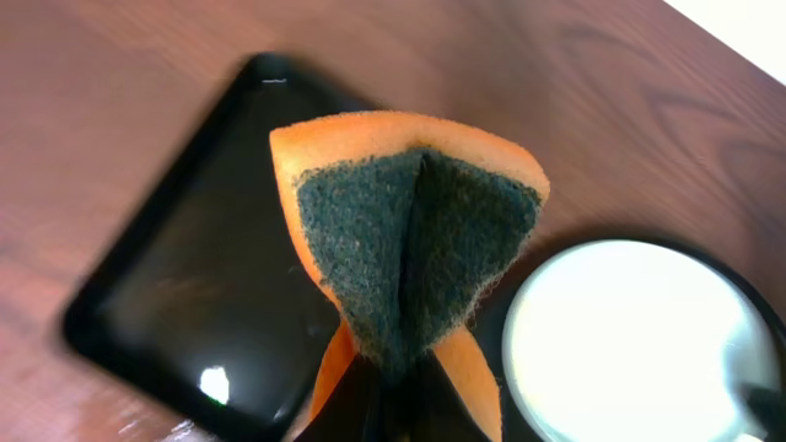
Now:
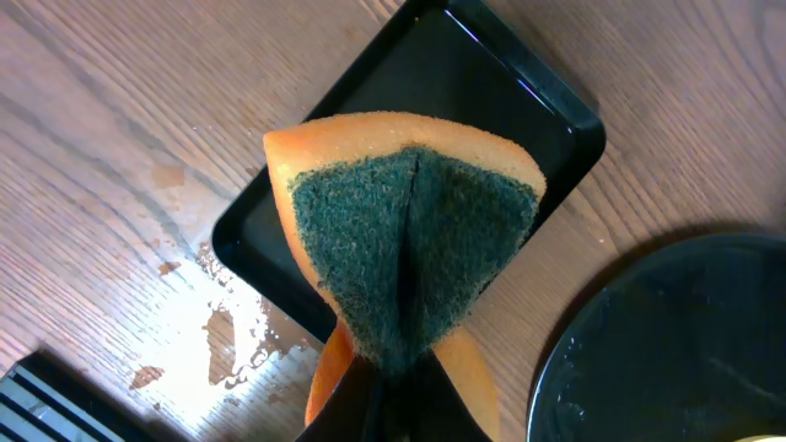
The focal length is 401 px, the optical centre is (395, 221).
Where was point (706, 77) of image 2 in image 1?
[552, 107]
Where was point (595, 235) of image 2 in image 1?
hidden
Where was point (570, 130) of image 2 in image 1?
hidden
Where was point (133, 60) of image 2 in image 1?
out of view
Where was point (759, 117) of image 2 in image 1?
[608, 135]
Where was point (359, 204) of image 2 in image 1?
moved
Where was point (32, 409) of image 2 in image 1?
out of view
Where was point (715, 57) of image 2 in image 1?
[555, 89]
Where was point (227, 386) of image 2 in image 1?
out of view
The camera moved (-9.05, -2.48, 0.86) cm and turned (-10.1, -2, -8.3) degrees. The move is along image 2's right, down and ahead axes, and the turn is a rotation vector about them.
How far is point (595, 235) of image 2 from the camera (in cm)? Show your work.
Same point in image 1: hidden, so can't triangulate
Depth by eye ≈ 35.6 cm
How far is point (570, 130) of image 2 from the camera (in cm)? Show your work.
Same point in image 1: hidden, so can't triangulate
Depth by eye ≈ 34.0 cm
